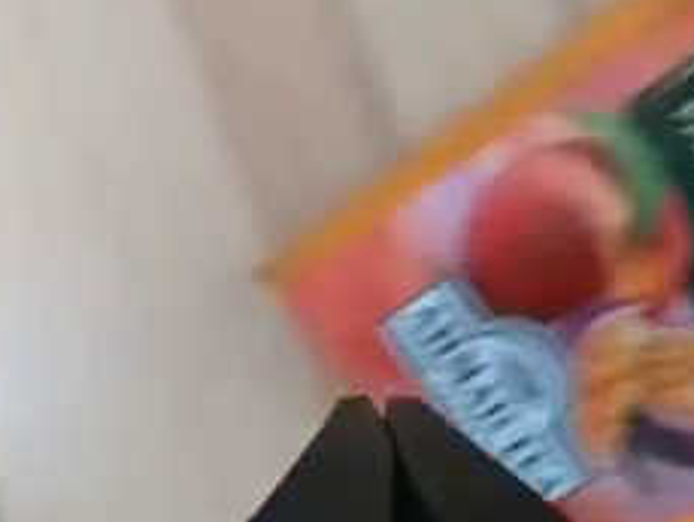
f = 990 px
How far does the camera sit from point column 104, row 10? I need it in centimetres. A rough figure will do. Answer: roughly 14 centimetres
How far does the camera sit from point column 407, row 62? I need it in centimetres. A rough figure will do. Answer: roughly 13 centimetres
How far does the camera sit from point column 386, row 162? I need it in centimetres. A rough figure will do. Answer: roughly 13 centimetres
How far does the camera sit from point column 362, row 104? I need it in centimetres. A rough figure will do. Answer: roughly 13 centimetres
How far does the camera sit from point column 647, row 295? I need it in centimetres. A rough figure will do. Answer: roughly 12 centimetres
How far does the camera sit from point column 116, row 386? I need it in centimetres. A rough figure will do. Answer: roughly 15 centimetres
